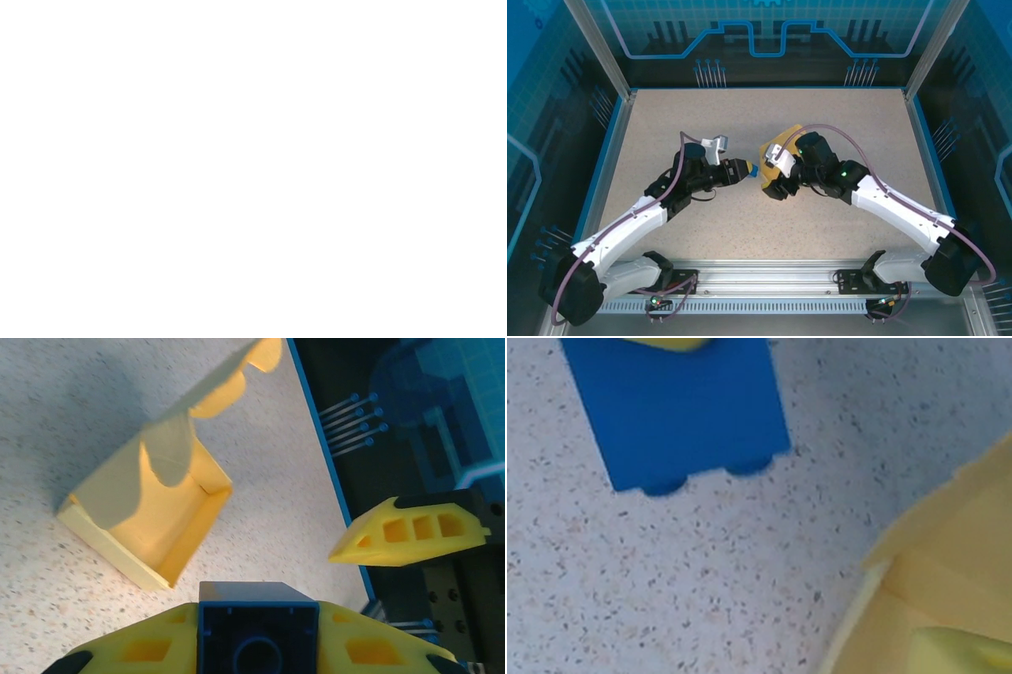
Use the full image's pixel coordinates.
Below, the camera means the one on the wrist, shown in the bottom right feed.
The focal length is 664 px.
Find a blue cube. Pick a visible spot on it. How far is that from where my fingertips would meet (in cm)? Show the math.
Where the fingertips would meet: at (676, 661), depth ≈ 9.3 cm
Blue cube: at (675, 402), depth ≈ 10.4 cm
Ahead = object depth - fingertip depth = 10.4 - 9.3 = 1.1 cm
Right of the fingertips ≈ 0.0 cm
Down from the fingertips ≈ -3.7 cm
Distance = √(ahead² + right² + down²) = √(1.1² + 0.0² + (-3.7)²) = 3.9 cm
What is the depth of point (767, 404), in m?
0.104
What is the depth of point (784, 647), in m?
0.290
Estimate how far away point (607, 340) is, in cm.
10.1
